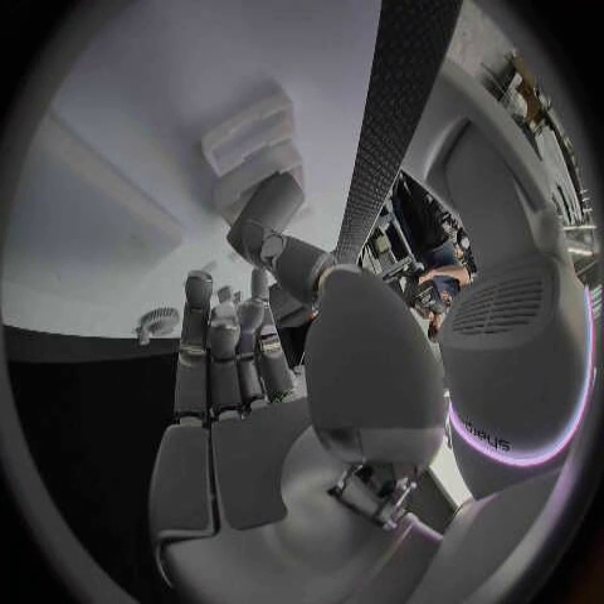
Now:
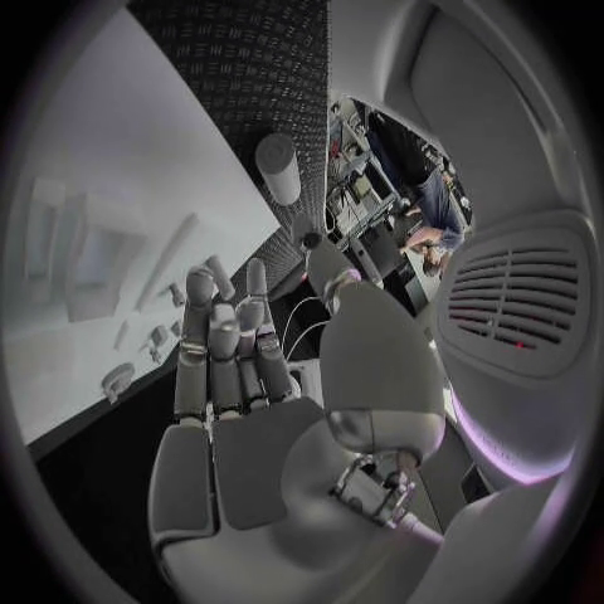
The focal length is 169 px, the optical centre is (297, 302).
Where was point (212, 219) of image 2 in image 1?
[315, 217]
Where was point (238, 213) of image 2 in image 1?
[327, 223]
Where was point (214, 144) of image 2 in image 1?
[347, 171]
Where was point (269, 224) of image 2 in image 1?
[331, 244]
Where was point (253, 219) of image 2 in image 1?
[328, 233]
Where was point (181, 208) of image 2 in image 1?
[311, 197]
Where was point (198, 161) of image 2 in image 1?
[336, 175]
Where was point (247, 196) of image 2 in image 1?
[337, 214]
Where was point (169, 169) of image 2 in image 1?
[325, 168]
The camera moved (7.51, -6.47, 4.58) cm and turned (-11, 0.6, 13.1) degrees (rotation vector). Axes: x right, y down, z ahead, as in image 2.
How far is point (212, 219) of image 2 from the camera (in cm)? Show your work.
Same point in image 1: (315, 217)
Lens distortion: too large to triangulate
Depth by eye ~ 13.7 cm
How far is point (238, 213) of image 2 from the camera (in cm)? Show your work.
Same point in image 1: (327, 223)
Lens distortion: too large to triangulate
Depth by eye ~ 16.2 cm
